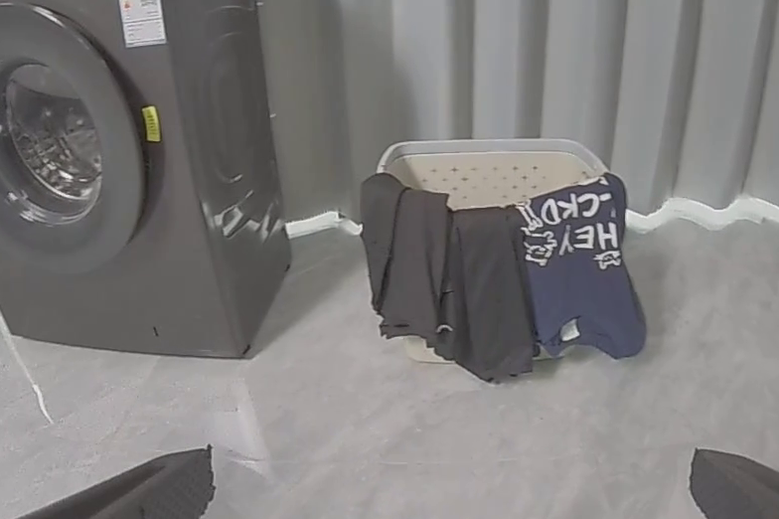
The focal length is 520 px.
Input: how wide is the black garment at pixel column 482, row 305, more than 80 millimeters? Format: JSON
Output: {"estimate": true}
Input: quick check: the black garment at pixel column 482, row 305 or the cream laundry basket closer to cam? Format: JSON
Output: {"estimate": "black garment"}
